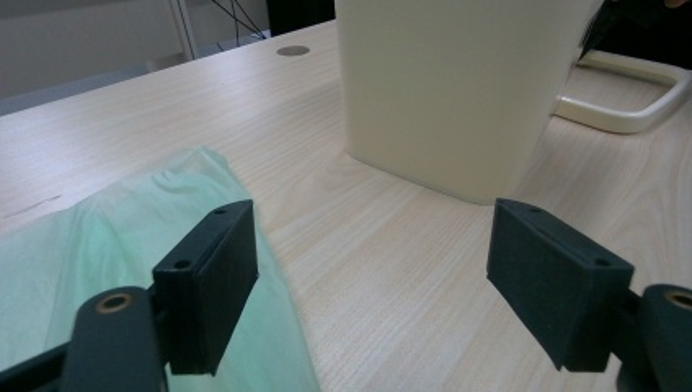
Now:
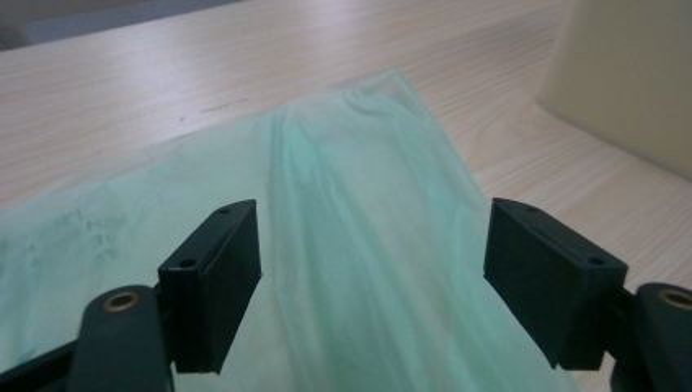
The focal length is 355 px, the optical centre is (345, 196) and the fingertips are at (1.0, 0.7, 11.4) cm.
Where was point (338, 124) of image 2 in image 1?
[146, 207]
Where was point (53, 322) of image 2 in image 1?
out of view
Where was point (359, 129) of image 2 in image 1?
[166, 209]
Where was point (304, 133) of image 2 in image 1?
[106, 222]
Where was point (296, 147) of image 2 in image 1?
[92, 239]
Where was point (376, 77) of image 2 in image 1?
[183, 155]
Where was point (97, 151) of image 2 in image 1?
out of view
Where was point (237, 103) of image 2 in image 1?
[48, 202]
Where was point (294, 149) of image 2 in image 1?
[90, 242]
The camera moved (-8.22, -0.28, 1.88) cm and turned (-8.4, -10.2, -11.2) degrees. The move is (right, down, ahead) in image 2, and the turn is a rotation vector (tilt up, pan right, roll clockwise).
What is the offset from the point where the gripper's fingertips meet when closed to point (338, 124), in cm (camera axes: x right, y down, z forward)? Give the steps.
In image 1: (146, 207)
Lens distortion: small
Corrected for the turn = (146, 207) rotated by (8.4, 10.2, 11.2) degrees = (226, 126)
Shift in x = 226 - 338 = -112 px
Pixels from centre = 226 - 345 = -119 px
Depth = (focal length * move right - pixels from centre * move ahead) / shift = (355 * (-8.22) - (-119) * 1.88) / (-112) = (-2918.1 - (-223.72)) / (-112) = -2694.38 / (-112) = 24.1 cm
Right of the camera = (x - centre x) * depth / focal length = (338 - 345) * 24.1 / 355 = -0.5 cm
Down from the camera = (y - centre y) * depth / focal length = (124 - 196) * 24.1 / 355 = -4.9 cm
From the fingertips = (right, down, depth) - fingertips = (-0.5, -4.9, 24.1) - (1.0, 0.7, 11.4) = (-1.5, -5.6, 12.7) cm
Between the fingers? no
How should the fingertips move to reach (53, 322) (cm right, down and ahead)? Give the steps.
In image 1: out of view, so can't triangulate
Depth ~ 15.5 cm
Right of the camera ~ -12.9 cm
Down from the camera ~ 5.6 cm
From the fingertips = (right, down, depth) - fingertips = (-12.9, 5.6, 15.5) - (1.0, 0.7, 11.4) = (-13.9, 4.9, 4.1) cm
Between the fingers? no
